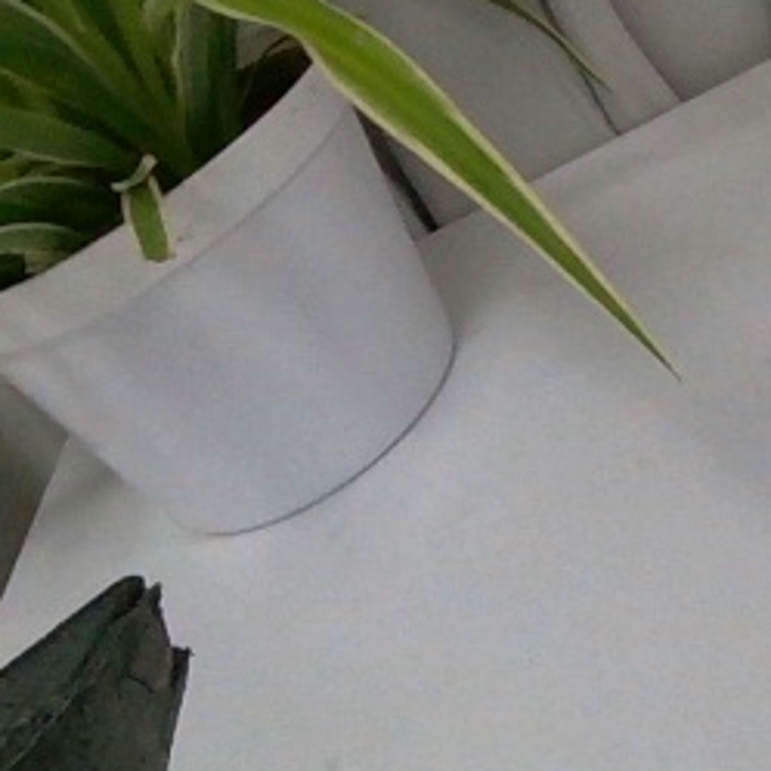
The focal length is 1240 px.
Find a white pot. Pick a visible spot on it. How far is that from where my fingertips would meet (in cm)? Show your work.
Where the fingertips would meet: pixel (666, 613), depth: about 10.2 cm
White pot: pixel (243, 373), depth: about 42.1 cm
Forward = object depth - fingertip depth = 42.1 - 10.2 = 31.9 cm
Right of the fingertips: about -11.1 cm
Down from the fingertips: about -2.4 cm
Straight-line distance = sqrt(forward^2 + right^2 + down^2) = sqrt(31.9^2 + (-11.1)^2 + (-2.4)^2) = 33.9 cm
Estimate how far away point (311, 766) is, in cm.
36.1
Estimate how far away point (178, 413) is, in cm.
42.4
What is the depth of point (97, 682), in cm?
8.3
